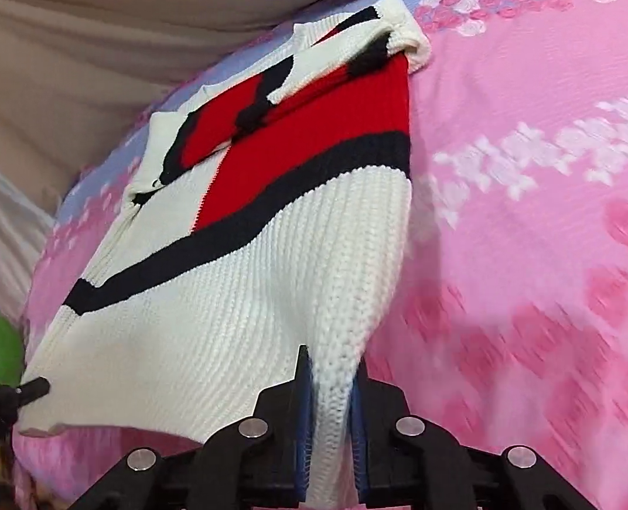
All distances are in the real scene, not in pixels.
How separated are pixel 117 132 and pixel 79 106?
0.135 meters

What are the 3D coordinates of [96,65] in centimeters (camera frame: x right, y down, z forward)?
(-49.9, -43.4, 64.0)

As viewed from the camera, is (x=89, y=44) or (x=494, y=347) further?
(x=89, y=44)

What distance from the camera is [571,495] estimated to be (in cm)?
4.7

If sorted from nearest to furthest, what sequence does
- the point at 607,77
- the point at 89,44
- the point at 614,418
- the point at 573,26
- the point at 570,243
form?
the point at 614,418 → the point at 570,243 → the point at 607,77 → the point at 573,26 → the point at 89,44

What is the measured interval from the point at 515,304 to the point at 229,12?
68.3 centimetres

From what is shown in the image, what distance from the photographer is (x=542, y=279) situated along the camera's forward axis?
18.7 cm

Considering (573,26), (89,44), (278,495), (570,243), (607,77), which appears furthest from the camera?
(89,44)

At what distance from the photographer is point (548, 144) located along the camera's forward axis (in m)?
0.221

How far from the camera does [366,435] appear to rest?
0.255ft

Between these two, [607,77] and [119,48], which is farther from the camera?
[119,48]

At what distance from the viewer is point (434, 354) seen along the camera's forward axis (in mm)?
203

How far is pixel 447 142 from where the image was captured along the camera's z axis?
26.9 cm

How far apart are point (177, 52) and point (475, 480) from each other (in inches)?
32.78

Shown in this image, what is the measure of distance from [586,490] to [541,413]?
54 millimetres

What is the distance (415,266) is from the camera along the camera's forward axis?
0.774 feet

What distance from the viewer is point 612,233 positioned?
172 millimetres

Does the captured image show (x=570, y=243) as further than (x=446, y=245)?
No

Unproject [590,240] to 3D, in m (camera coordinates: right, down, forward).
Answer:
(0.171, -0.011, 0.178)

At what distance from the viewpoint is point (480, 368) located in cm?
18.5

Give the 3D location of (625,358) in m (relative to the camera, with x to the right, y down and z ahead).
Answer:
(0.171, 0.055, 0.139)

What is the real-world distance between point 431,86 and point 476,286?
21.0 centimetres

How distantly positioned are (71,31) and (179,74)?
0.290 m
